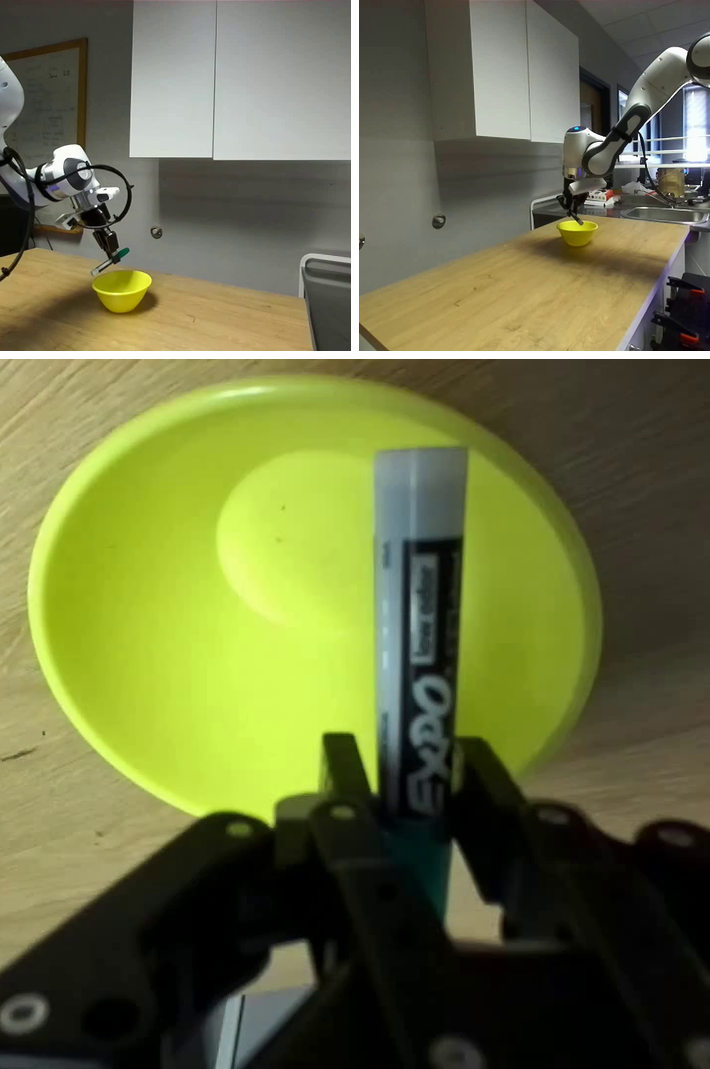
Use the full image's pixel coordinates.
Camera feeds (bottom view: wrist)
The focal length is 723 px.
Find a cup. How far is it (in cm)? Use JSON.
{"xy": [137, 656], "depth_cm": 27.1}
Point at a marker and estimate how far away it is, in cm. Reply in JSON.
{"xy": [421, 616], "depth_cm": 13.8}
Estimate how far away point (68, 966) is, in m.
0.09
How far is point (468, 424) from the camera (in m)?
0.18
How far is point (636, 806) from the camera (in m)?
0.34
